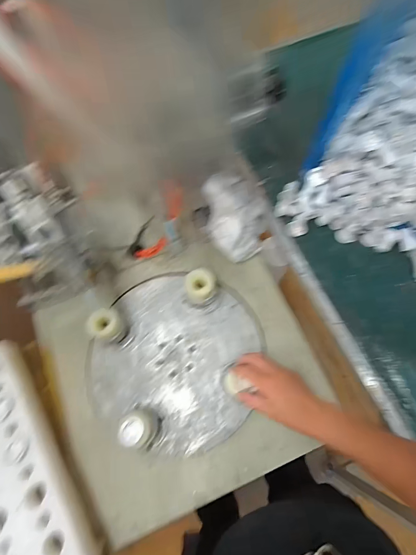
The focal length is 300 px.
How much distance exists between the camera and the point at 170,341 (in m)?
0.61

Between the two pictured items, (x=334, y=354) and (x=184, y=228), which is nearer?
(x=334, y=354)

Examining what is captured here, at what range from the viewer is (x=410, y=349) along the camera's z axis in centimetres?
53.9

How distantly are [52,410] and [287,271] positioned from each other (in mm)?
511

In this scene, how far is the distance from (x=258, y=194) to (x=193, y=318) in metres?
0.30

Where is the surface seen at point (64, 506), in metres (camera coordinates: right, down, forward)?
(-0.215, 0.343, 0.449)

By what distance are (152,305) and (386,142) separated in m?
0.55

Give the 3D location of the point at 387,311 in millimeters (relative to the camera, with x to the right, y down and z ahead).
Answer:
(338, 63, 564)

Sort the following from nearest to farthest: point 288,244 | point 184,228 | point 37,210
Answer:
point 37,210
point 288,244
point 184,228

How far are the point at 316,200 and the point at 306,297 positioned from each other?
0.20 m

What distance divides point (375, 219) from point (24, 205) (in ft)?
1.98

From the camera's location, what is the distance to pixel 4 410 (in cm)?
48.1

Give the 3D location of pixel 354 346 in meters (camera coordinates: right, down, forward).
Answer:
(0.260, 0.123, 0.533)

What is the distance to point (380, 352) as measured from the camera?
1.749ft

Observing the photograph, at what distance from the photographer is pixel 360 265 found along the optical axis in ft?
1.93

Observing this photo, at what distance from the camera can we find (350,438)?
0.36 meters

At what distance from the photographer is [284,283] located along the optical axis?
617mm

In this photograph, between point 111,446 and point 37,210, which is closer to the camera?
point 37,210

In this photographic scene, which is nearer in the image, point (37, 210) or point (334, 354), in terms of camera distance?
point (37, 210)

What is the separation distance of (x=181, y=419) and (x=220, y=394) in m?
0.08

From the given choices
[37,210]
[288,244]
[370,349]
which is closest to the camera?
[37,210]

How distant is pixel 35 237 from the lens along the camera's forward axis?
410 mm

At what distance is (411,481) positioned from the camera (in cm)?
30.9
